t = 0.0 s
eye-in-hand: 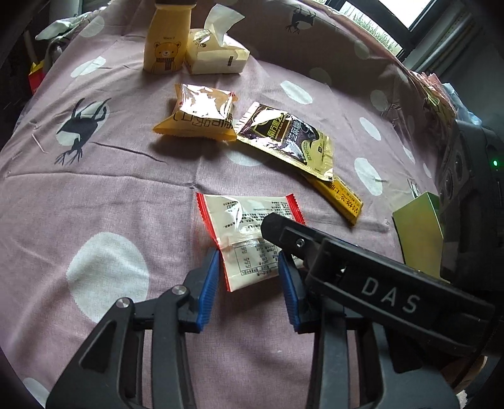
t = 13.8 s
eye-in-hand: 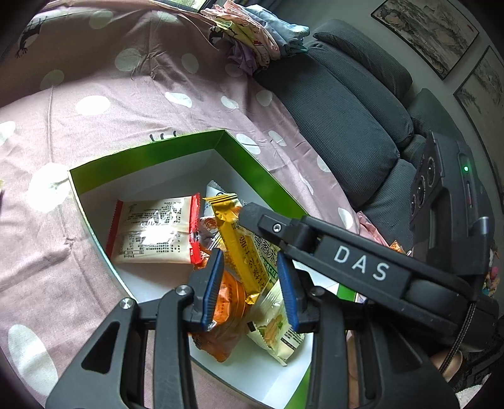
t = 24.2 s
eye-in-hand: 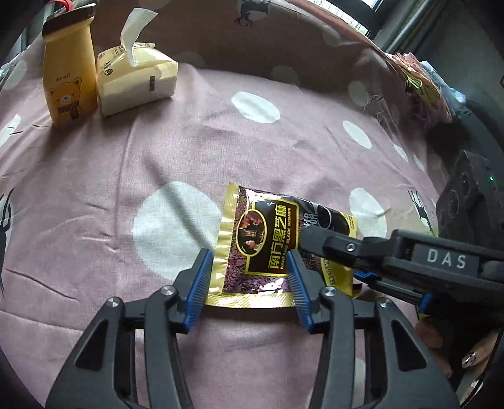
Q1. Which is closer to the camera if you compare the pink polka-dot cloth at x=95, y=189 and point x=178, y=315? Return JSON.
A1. {"answer": "point x=178, y=315"}

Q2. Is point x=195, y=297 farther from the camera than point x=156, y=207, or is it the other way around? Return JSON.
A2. {"answer": "point x=156, y=207"}

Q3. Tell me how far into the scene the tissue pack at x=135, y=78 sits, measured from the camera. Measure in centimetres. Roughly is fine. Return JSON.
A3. {"answer_cm": 14}

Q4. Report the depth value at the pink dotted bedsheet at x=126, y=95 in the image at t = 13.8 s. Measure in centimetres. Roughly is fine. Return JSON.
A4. {"answer_cm": 28}

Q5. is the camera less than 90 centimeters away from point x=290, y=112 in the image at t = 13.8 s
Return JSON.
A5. {"answer": true}

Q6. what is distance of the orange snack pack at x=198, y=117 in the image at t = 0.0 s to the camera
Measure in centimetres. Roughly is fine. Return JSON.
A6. {"answer_cm": 16}

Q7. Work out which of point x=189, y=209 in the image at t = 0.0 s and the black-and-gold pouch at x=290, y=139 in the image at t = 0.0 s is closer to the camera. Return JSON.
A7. {"answer": "point x=189, y=209 in the image at t = 0.0 s"}

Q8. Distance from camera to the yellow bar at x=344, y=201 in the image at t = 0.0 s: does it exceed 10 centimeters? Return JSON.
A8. {"answer": true}

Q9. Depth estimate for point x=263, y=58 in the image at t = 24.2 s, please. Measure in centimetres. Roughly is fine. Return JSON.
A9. {"answer_cm": 31}

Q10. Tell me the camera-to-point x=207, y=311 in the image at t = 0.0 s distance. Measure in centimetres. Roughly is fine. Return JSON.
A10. {"answer_cm": 8}

